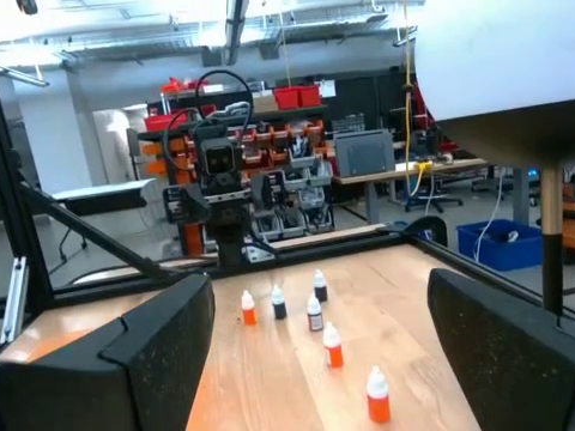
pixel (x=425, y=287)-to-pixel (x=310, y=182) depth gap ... 1.69 meters
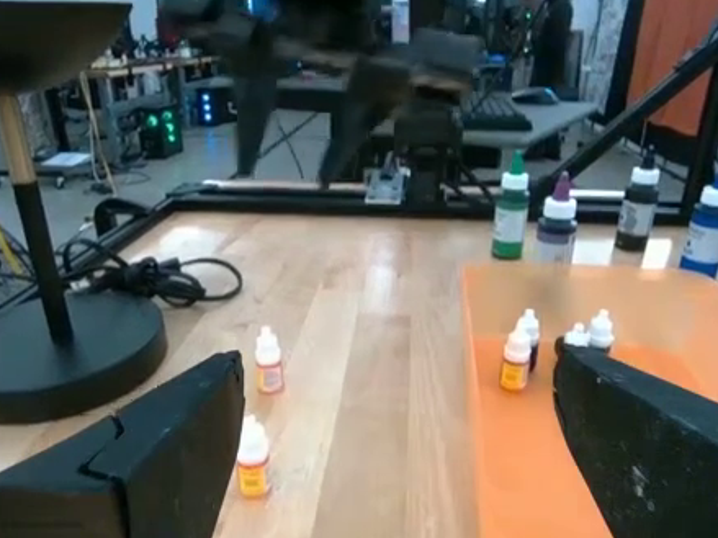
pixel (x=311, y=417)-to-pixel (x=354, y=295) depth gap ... 0.17 meters
